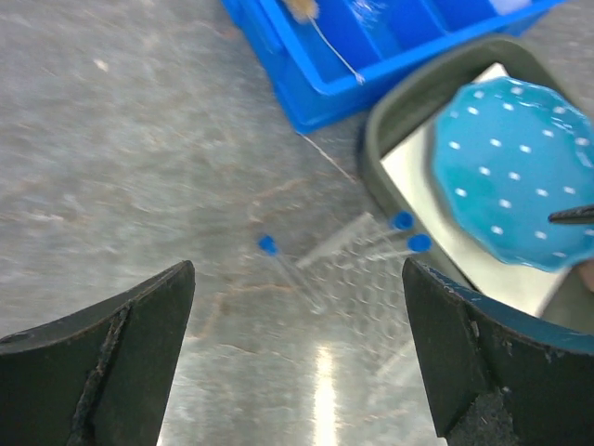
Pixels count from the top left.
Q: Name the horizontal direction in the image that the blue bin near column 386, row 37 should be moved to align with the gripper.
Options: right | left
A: left
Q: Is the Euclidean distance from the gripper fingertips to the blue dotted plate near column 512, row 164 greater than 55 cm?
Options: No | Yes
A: No
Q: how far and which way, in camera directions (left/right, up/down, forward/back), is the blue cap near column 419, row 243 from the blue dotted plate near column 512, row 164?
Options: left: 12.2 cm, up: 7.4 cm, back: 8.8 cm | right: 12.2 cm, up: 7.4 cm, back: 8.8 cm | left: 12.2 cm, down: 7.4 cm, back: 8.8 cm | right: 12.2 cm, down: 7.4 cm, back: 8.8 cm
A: left: 12.2 cm, down: 7.4 cm, back: 8.8 cm
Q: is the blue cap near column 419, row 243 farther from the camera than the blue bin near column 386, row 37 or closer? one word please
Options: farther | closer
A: closer
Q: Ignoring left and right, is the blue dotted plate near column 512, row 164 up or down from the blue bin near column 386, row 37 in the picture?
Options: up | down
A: down
